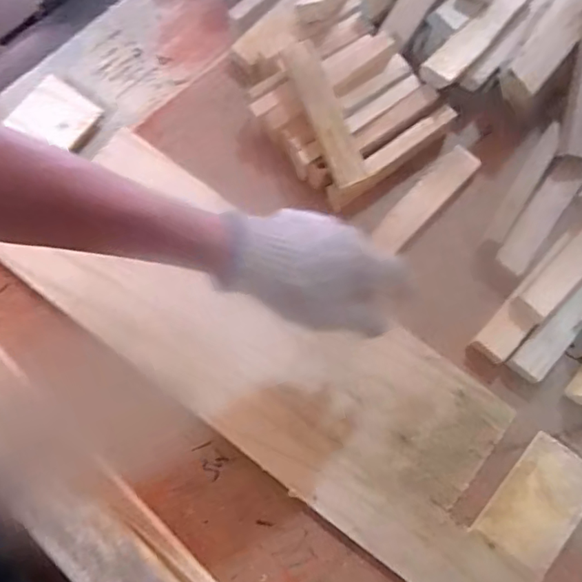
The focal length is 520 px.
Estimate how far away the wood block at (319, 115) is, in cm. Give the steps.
Endpoints: (294, 42), (355, 185)
True size ≈ 15.9 cm
Apparent size = √((355 − 294)² + (185 − 42)²) = 155 px
Depth = focal length × true size ÷ apparent size = 520 × 15.9 ÷ 155 = 53.3 cm
